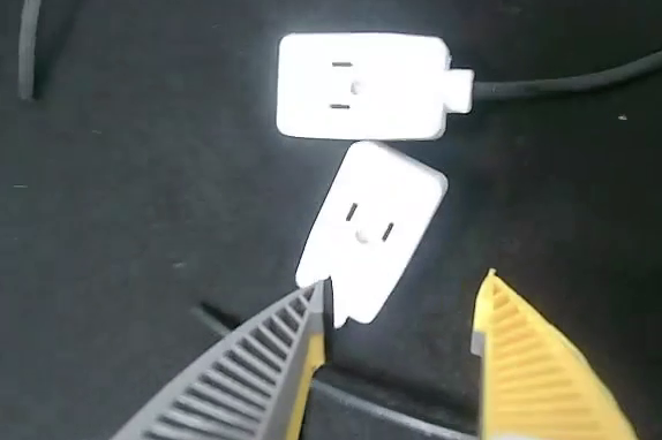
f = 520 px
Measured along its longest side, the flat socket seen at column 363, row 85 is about 2 inches.
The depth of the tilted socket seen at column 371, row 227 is 6 inches.
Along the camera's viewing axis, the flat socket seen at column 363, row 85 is 6 inches out.
